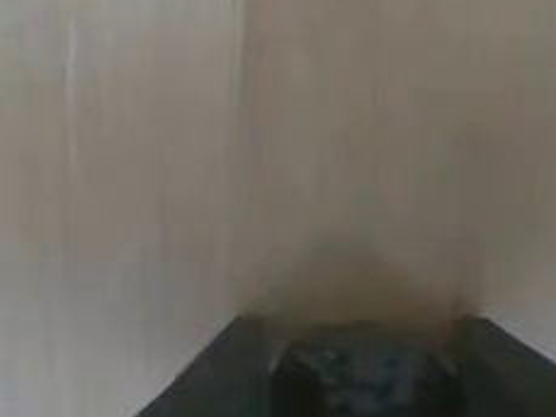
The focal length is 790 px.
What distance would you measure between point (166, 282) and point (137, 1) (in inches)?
1.32

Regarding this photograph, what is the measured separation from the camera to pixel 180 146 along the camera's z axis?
0.089 m

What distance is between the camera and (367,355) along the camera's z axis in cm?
9.4

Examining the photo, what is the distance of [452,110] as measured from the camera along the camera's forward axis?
0.290 feet

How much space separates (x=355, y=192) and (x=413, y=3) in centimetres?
2.2

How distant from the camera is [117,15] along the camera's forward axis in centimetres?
8.3

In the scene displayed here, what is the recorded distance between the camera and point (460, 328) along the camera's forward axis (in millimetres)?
98

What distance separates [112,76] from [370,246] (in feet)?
0.118

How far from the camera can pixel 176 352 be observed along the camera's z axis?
0.100 meters

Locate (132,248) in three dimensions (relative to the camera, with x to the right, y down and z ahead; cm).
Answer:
(-1.8, 0.5, 9.4)

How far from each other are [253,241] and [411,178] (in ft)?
0.066

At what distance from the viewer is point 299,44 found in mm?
85

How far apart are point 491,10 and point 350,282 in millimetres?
35

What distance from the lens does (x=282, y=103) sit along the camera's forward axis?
0.287 ft

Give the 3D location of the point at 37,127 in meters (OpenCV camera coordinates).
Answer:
(-0.027, -0.009, 0.088)

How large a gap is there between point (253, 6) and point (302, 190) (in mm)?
22

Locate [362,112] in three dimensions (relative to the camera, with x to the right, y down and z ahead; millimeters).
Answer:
(9, -11, 88)

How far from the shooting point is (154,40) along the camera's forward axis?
0.085 m
